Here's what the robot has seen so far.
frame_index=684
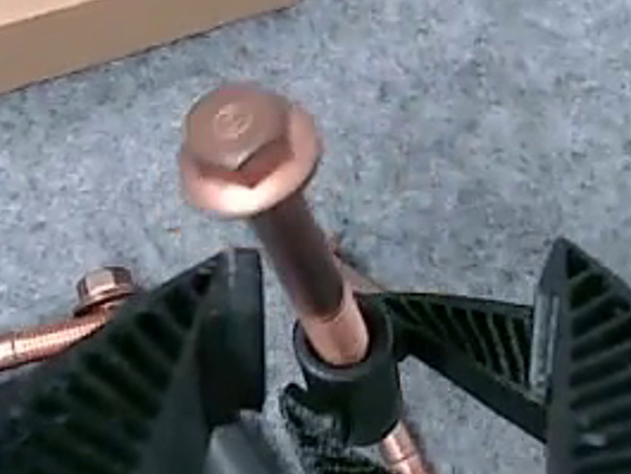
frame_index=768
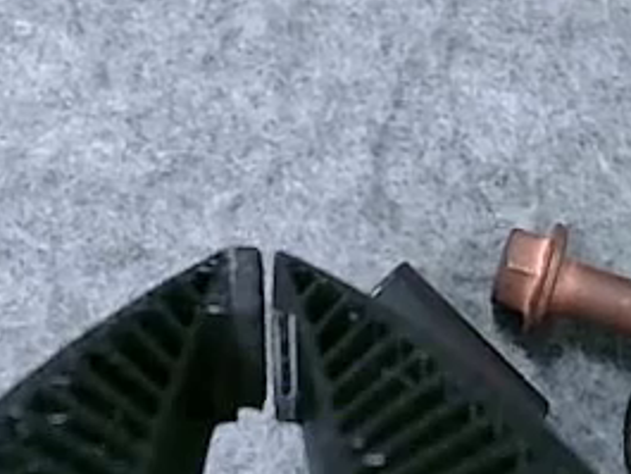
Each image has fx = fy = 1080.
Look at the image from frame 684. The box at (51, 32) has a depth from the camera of 32.6 centimeters.
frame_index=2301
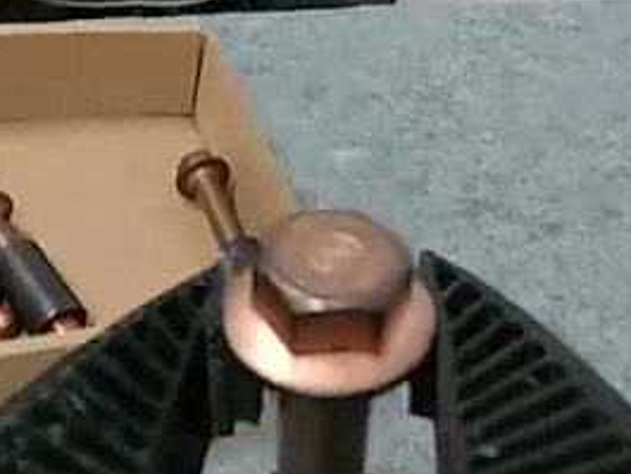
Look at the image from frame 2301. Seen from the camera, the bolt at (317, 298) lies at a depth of 10.9 centimeters.
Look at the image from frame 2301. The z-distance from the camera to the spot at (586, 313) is 41.4 centimeters.
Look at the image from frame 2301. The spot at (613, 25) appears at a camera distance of 59.5 centimeters.
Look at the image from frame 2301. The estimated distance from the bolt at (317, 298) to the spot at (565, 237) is 35.3 centimeters.
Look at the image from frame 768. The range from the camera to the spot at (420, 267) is 19.9 centimeters.
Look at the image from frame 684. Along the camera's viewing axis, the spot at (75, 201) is 34.4 centimeters out.
